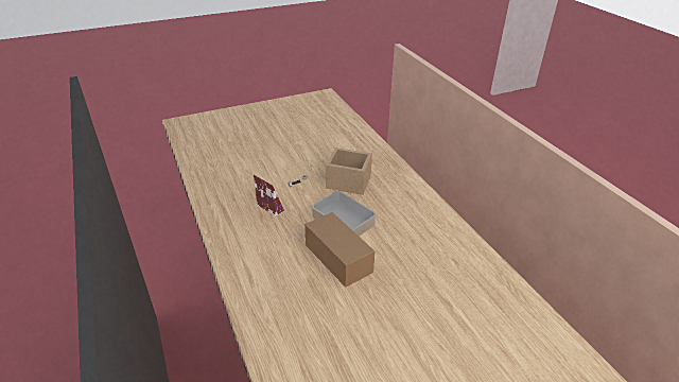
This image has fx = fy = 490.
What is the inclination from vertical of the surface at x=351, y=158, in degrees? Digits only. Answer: 0
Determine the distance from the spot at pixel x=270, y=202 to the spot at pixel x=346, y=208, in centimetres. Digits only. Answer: 18.3
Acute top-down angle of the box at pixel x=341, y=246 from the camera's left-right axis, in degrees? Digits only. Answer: 55
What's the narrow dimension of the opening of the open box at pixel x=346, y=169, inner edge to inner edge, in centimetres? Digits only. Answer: 6.9
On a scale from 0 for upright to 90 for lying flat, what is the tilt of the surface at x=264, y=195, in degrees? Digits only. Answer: 0
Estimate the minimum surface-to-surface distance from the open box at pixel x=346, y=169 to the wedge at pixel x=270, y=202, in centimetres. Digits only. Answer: 13.2
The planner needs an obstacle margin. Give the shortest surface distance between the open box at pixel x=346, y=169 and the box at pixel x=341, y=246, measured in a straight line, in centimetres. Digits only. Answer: 15.9
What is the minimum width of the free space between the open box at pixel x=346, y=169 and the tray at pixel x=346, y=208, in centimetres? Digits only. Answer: 3.8
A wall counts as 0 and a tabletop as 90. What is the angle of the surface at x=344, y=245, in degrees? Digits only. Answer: 90
